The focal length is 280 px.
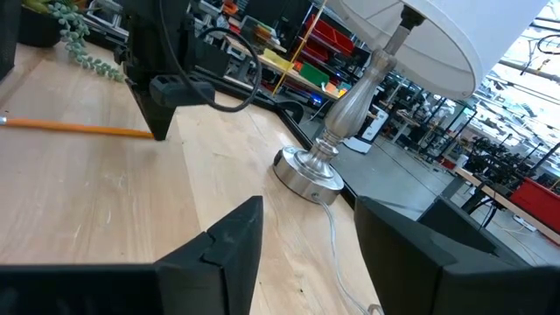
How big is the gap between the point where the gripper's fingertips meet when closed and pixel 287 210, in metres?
0.290

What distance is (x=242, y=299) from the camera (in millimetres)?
76

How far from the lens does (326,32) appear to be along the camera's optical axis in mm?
4381

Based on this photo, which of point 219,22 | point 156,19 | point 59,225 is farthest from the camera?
point 219,22

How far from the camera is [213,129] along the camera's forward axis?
0.495 m

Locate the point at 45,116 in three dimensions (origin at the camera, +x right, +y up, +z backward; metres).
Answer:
(-0.257, 0.046, -0.304)

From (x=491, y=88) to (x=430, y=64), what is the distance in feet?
17.044

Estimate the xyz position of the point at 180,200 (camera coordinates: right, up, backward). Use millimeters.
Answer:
(-108, -45, -303)

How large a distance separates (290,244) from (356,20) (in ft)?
1.318

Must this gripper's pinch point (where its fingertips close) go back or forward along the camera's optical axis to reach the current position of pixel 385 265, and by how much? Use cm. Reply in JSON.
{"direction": "back", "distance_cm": 2.9}

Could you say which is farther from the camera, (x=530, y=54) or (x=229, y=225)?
(x=530, y=54)

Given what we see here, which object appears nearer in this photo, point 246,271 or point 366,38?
point 246,271

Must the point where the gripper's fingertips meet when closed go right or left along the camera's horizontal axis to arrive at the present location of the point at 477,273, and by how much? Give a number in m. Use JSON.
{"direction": "right", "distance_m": 0.023}

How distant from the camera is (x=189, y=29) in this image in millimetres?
307

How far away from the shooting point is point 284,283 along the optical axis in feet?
0.921

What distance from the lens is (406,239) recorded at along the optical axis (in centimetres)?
6.9

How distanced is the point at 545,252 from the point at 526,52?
9.410 feet

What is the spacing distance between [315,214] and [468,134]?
5204mm

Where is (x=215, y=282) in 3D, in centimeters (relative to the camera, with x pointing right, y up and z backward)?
(-1.3, -2.4, -5.6)

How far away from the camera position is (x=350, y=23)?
505 mm

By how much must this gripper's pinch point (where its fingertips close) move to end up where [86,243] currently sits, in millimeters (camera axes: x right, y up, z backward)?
(-158, -46, -102)

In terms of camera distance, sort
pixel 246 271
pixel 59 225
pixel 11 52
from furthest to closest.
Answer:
pixel 11 52 > pixel 59 225 > pixel 246 271

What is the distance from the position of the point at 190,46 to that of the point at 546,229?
232.7cm

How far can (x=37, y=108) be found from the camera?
1.015 feet

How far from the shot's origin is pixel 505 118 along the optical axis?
14.383ft

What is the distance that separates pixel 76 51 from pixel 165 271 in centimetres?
52.9
